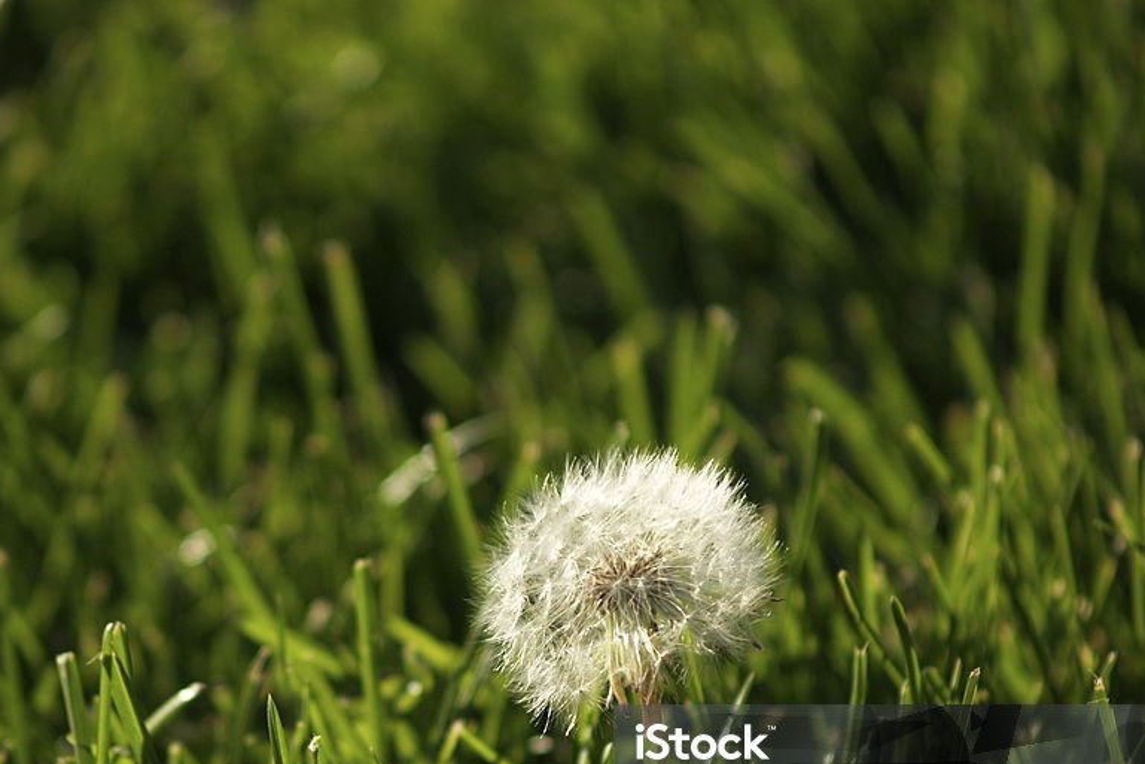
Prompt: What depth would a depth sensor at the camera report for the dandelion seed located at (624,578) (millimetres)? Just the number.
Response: 284

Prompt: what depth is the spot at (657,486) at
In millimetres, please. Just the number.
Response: 293

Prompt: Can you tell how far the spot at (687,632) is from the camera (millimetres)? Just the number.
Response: 287

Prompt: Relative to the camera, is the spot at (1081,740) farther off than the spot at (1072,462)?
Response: no

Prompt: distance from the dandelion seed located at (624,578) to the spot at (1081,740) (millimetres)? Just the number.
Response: 81

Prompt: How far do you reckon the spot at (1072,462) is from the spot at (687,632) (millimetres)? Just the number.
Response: 113

